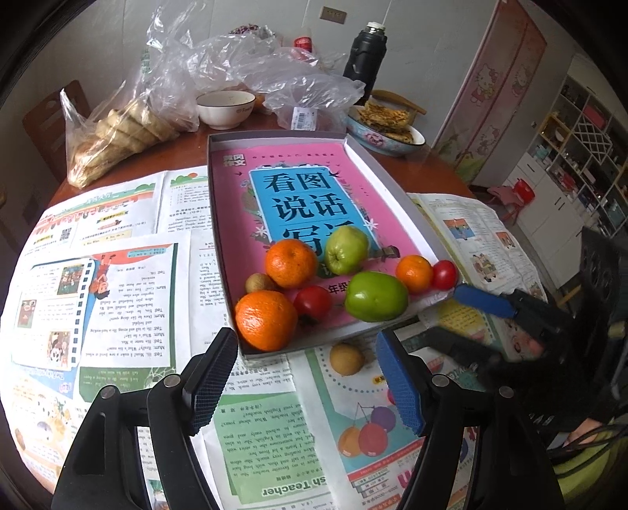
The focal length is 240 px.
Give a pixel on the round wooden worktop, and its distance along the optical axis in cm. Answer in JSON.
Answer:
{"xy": [188, 147], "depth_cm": 32.5}

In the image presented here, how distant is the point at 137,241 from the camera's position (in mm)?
212

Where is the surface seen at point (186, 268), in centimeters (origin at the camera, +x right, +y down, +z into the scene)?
(-11.6, 0.0, 20.8)

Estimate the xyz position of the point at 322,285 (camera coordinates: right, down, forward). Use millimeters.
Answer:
(12, 15, 216)

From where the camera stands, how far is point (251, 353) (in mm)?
145

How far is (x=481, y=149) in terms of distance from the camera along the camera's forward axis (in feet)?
5.174

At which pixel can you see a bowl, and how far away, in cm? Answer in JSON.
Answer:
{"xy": [225, 108], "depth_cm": 31.9}

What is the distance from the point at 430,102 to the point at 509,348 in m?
1.586

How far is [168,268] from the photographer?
204 millimetres

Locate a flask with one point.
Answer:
(365,59)

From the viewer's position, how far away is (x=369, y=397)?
17.3 centimetres

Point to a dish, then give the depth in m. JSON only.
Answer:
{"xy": [387, 139], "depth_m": 0.377}

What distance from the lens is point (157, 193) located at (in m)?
0.255

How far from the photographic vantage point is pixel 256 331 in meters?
0.143

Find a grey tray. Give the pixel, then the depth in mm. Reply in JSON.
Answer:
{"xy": [387, 179], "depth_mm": 303}

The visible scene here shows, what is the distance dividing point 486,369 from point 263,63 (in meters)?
0.424

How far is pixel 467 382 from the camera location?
19.1cm

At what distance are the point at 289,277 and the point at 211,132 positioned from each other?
0.350 meters

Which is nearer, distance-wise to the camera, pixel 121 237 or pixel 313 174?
pixel 121 237

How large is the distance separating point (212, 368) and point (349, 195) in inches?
10.54

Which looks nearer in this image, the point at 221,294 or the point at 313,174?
the point at 221,294

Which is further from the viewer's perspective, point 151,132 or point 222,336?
point 151,132
